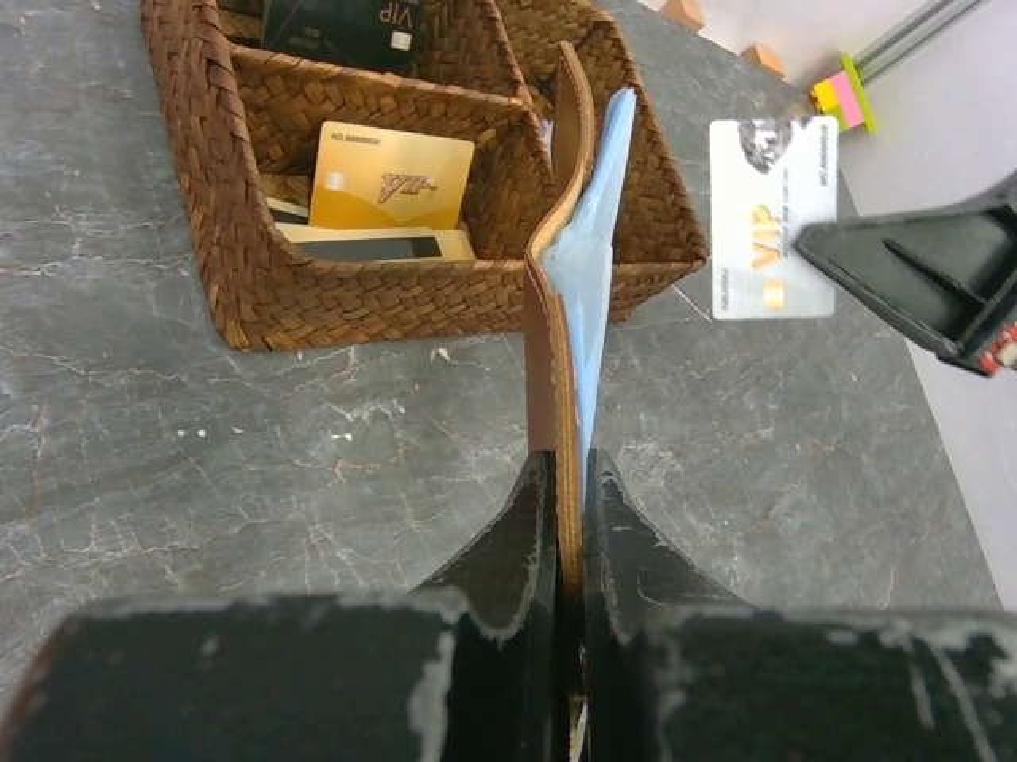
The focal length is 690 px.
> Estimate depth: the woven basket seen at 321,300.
Approx. 27.1 centimetres.
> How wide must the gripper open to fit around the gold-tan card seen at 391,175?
Approx. 4.9 centimetres.
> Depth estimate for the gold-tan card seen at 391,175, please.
Approx. 34.4 centimetres.
